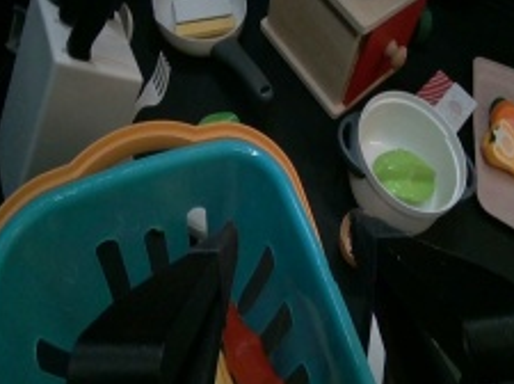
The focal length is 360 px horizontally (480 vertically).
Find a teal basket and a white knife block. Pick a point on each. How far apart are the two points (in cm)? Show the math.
Teal basket: at (46, 280), depth ~ 21.2 cm
White knife block: at (55, 106), depth ~ 25.8 cm
Offset in the image plane ~ 8.8 cm
Depth offset = 25.8 - 21.2 = 4.6 cm
Total distance = sqrt(offset in the image plane**2 + depth offset**2) = sqrt(8.8**2 + 4.6**2) = 9.9 cm
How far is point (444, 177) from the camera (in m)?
0.38
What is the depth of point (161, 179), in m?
0.23
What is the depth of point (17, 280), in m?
0.20
